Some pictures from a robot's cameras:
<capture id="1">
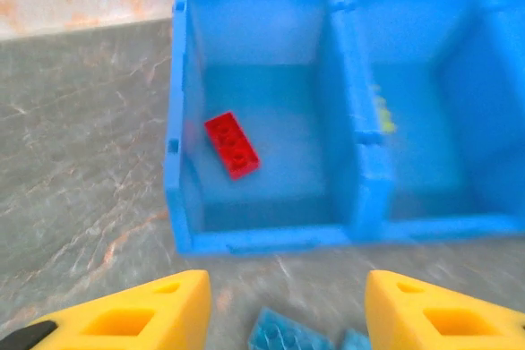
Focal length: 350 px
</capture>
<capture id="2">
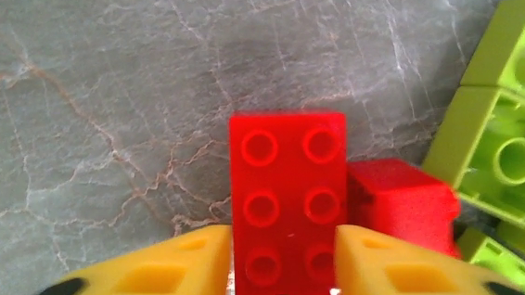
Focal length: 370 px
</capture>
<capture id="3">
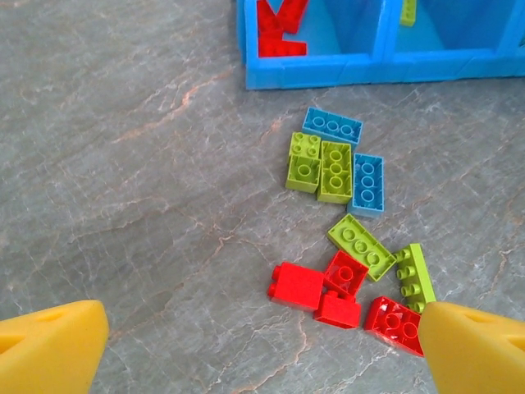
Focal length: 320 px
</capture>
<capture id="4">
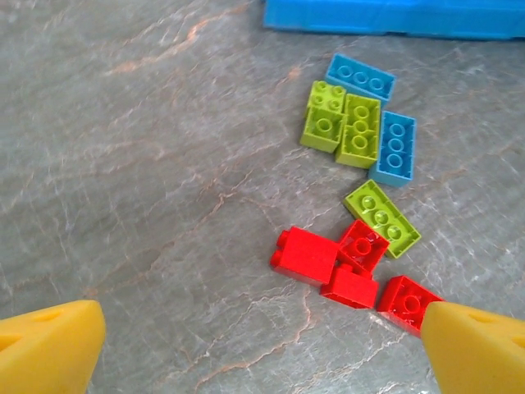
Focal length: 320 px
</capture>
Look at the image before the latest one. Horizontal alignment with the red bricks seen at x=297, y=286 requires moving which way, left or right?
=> right
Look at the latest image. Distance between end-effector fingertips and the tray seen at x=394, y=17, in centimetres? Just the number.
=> 33.3
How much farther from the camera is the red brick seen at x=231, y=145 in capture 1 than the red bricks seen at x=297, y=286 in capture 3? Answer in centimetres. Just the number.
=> 7.8
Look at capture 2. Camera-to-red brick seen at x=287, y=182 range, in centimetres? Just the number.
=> 9.6
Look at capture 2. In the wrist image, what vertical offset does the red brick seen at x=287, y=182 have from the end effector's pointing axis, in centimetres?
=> 1.2 up
